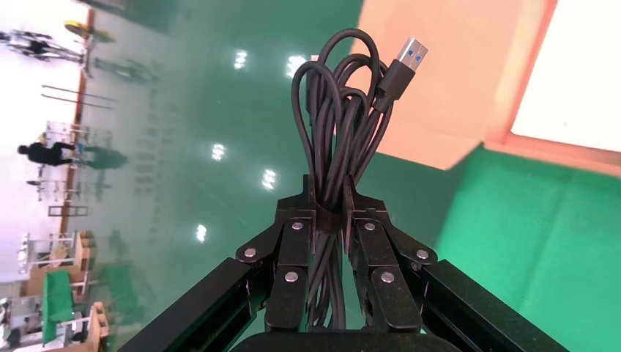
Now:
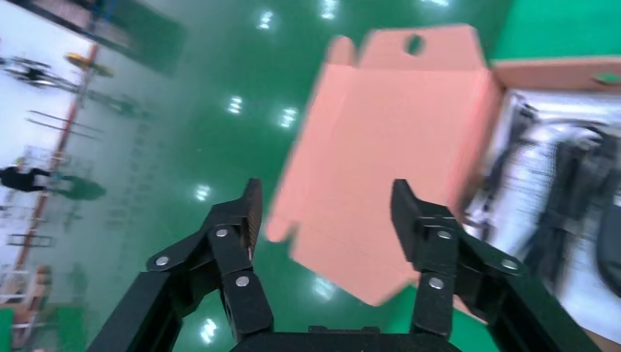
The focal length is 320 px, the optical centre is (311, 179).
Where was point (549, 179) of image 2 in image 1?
out of view
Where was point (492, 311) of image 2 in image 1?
on the gripper
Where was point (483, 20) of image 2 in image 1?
out of view
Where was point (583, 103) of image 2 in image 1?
out of view
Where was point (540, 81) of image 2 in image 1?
out of view
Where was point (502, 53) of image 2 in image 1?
out of view
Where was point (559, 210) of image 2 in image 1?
out of view
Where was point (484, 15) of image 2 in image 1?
out of view
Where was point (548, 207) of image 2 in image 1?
out of view
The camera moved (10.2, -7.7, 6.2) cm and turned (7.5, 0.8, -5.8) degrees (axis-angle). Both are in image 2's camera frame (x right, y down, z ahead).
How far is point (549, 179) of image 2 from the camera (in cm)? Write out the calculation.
Same point in image 1: out of view, so can't triangulate
Depth by eye ≈ 26.2 cm
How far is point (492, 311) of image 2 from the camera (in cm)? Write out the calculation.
Same point in image 1: it moves with the camera, so can't triangulate
Depth by eye ≈ 10.2 cm
